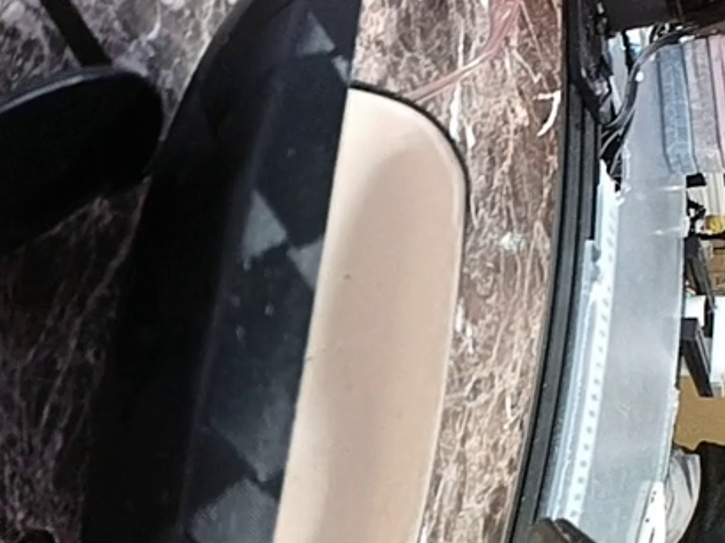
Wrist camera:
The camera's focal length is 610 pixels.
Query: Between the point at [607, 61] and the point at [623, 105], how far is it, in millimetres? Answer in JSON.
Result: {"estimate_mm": 57}
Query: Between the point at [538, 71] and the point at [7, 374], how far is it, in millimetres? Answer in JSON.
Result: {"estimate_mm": 304}
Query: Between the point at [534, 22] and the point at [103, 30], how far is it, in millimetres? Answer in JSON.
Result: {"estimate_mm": 276}
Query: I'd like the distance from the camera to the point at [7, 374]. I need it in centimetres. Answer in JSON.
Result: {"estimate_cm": 9.9}
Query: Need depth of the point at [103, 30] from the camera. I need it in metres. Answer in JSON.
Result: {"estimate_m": 0.114}
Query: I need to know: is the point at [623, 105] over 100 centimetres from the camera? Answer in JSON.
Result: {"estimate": false}
